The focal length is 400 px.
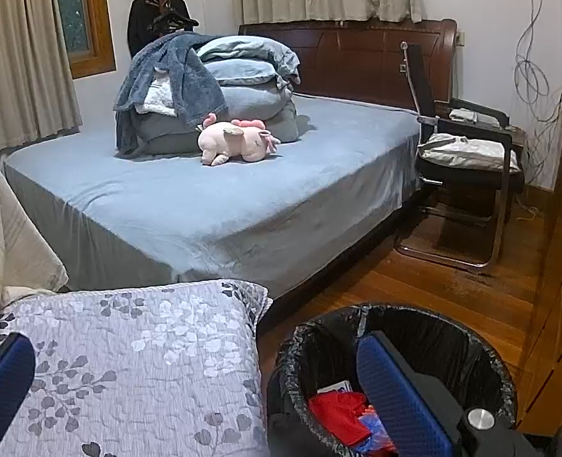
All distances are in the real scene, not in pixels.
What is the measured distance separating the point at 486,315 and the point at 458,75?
1.559 m

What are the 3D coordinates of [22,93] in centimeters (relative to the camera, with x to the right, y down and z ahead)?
(-170.0, -93.7, 212.8)

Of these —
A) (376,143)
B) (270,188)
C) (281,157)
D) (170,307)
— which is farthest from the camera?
(376,143)

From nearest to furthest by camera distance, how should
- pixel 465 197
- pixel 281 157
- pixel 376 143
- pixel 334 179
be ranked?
pixel 334 179
pixel 281 157
pixel 376 143
pixel 465 197

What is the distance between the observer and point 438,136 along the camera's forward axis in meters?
1.708

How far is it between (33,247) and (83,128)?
2172mm

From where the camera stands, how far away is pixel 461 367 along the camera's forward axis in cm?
55.3

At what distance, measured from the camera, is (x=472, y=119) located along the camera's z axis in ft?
5.823

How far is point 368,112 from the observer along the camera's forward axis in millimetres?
2178

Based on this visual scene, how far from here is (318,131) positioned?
6.134 feet

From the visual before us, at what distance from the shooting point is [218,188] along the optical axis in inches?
48.48

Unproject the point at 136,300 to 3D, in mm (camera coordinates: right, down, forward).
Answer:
(-261, 132, 675)

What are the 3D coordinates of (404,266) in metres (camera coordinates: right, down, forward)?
(0.546, 0.164, 1.661)

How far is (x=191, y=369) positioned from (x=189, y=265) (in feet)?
1.324

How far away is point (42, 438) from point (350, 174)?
1.298m

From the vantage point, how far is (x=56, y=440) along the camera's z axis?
1.310ft

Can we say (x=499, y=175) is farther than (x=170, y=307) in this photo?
Yes

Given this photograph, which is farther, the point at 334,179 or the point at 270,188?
the point at 334,179

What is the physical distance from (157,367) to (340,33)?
8.444 ft

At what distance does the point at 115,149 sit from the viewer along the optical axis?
71.71 inches

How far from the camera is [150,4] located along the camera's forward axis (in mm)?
2612

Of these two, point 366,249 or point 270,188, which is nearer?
point 270,188

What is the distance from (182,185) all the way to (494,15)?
211.4cm
